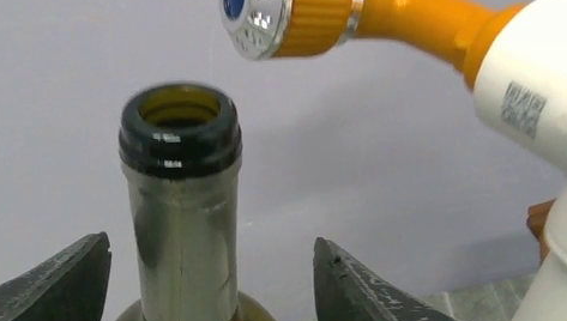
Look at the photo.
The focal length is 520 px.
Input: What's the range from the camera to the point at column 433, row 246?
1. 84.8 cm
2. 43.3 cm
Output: 2
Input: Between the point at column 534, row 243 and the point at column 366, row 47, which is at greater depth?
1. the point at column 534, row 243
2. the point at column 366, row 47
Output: 1
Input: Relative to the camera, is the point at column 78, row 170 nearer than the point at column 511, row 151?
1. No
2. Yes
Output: 2
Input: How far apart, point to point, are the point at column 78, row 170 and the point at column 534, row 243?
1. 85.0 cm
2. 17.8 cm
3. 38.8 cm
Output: 3
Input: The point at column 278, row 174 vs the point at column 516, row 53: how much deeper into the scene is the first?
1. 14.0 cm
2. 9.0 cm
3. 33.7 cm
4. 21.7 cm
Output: 4
